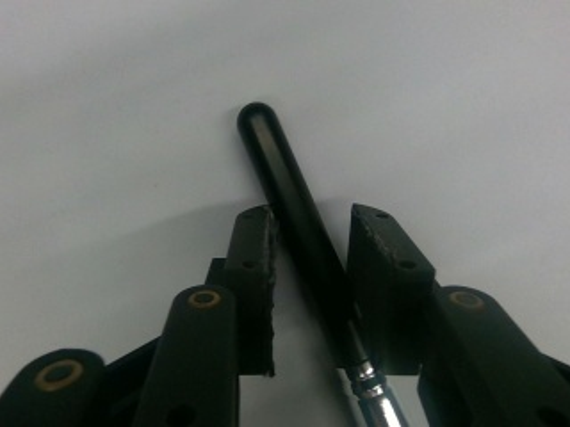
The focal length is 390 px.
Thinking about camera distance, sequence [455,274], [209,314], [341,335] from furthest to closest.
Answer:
1. [455,274]
2. [341,335]
3. [209,314]

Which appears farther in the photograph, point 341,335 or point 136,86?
point 136,86

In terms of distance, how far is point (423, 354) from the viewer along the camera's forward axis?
0.235ft

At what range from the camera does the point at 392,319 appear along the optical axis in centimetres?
7.1

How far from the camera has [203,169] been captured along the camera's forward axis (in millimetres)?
112

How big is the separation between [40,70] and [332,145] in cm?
9.0

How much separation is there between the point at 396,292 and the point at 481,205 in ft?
0.19

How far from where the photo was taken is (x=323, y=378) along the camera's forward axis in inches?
4.27

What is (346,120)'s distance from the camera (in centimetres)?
11.4

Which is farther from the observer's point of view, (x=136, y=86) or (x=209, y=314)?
(x=136, y=86)

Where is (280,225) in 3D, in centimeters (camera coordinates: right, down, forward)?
(-0.1, 0.3, 9.5)

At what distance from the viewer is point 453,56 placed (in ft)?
0.38

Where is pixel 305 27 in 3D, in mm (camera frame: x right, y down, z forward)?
(6, -56, 116)

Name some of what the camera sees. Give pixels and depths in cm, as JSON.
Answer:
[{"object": "makeup brush", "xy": [273, 152], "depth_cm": 10.6}]

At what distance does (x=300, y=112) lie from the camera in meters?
0.11

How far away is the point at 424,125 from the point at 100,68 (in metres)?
0.10

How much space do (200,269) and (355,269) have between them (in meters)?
0.04

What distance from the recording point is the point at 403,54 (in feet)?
0.38
